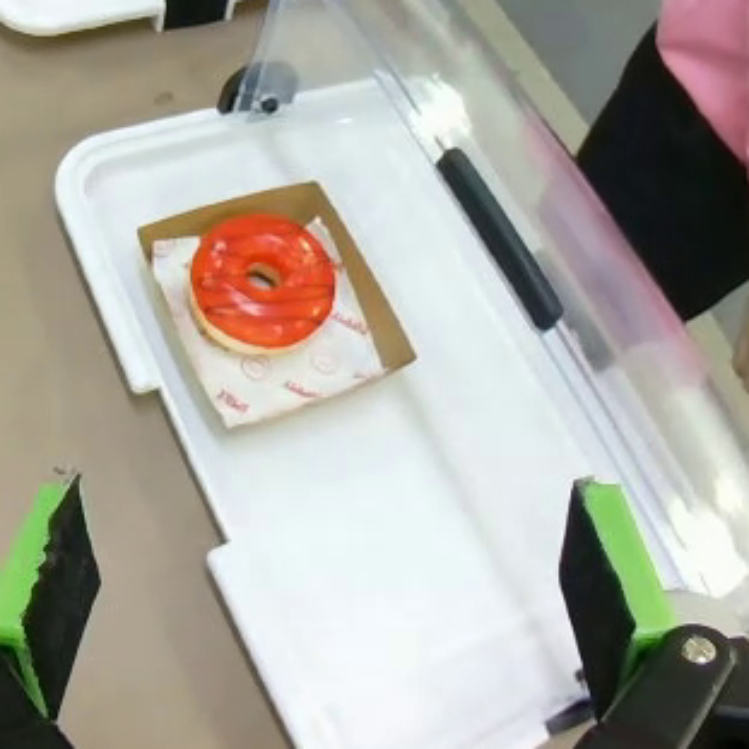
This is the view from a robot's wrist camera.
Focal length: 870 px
camera frame: the location of the white plastic tray at pixel (391, 519) relative to the red-glazed donut at pixel (263, 278), as left/right, up/down, forward/back distances?
=> 76 mm right, 141 mm down and 37 mm back
Hey, quick question: would the red-glazed donut be narrow enough for the gripper if the fingers open to 54 mm? Return a boolean.
=> false
